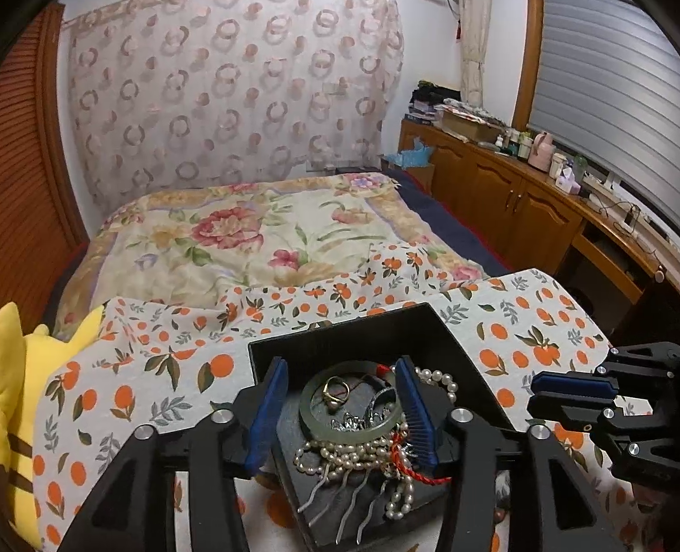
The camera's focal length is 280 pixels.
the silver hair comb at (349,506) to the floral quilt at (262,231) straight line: 847mm
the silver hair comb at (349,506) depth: 125mm
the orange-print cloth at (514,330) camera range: 254mm
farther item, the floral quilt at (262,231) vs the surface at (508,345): The floral quilt at (262,231)
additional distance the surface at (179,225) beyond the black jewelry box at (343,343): 701mm
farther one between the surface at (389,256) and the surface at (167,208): The surface at (167,208)
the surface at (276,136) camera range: 1682mm
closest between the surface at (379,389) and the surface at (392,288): The surface at (379,389)
